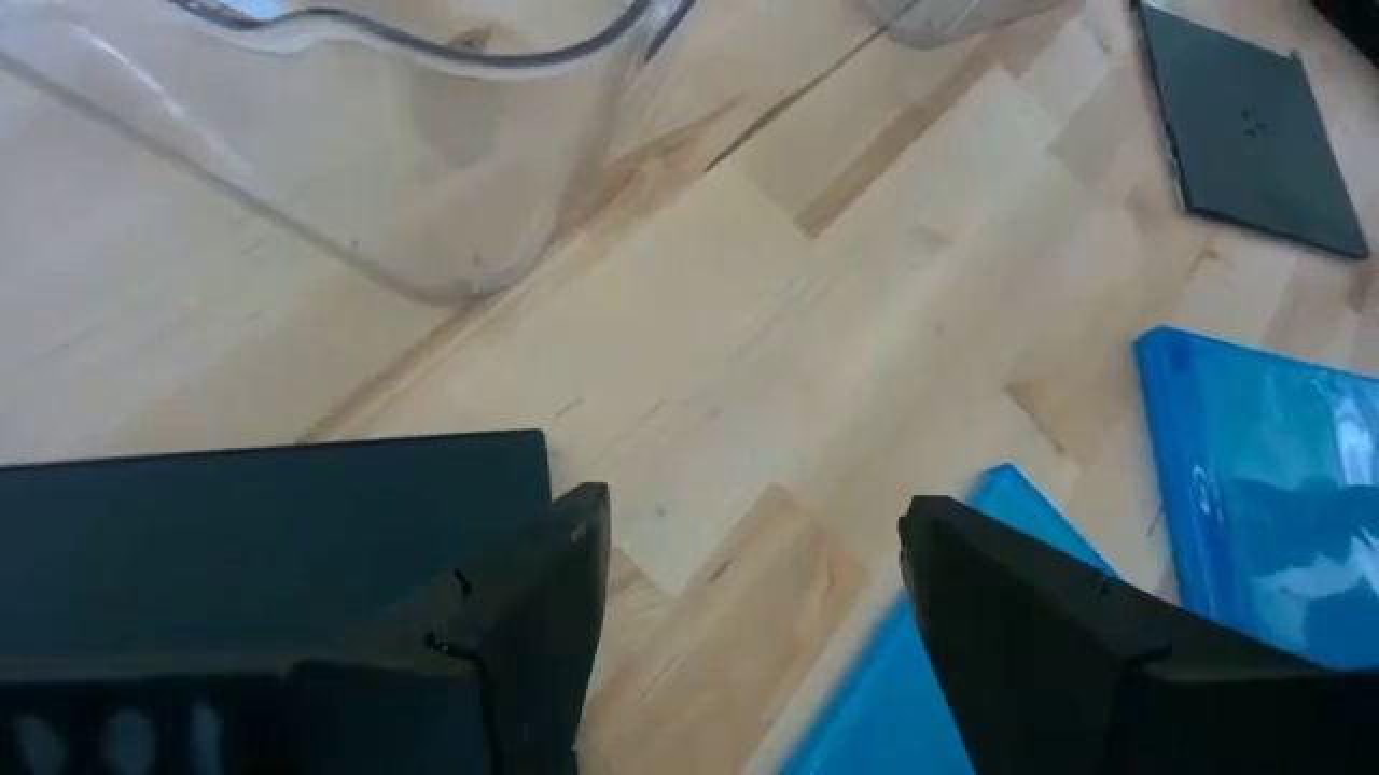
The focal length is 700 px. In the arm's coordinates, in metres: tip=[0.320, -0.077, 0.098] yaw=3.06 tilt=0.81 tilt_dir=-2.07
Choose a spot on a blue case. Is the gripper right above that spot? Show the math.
Blue case: pixel (1261, 418)
Spot straight below the gripper: (584, 586)
Offset right in the picture ≈ 0.289 m
Offset up in the picture ≈ 0.079 m
Picture right, in the arm's axes = (cos(yaw), sin(yaw)) = (cos(3.06), sin(3.06)) = (-0.997, 0.082)
Picture up, in the arm's axes = (-sin(yaw), cos(yaw)) = (-0.082, -0.997)
Move = offset right × picture right + offset up × picture up = 0.289 × (-0.997, 0.082) + 0.079 × (-0.082, -0.997) = (-0.295, -0.055) m
Target = tip + move = (0.320, -0.077) + (-0.295, -0.055) = (0.025, -0.132) m
Distance to move = √((-0.295)² + (-0.055)²) = 0.300 m
Lined up (within 0.02 m)? 0.300 ≥ 0.02, so no
